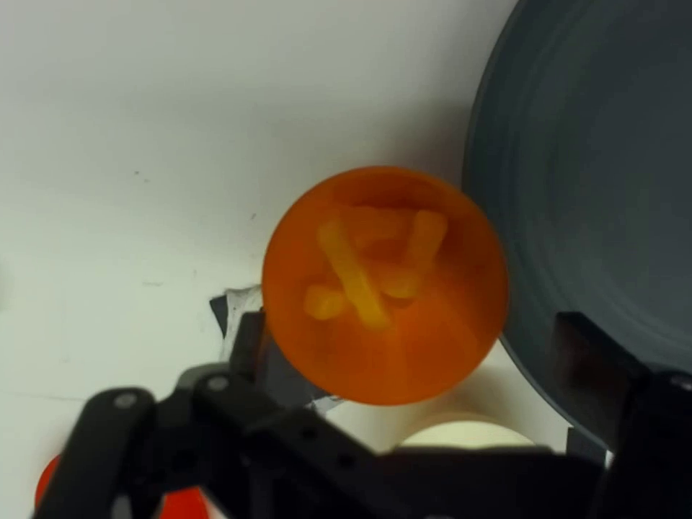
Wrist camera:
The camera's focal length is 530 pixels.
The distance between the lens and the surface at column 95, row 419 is 98 mm.
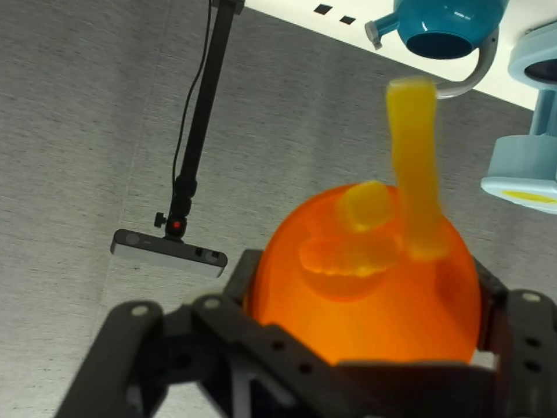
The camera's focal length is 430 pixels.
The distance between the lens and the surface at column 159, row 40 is 957 mm.
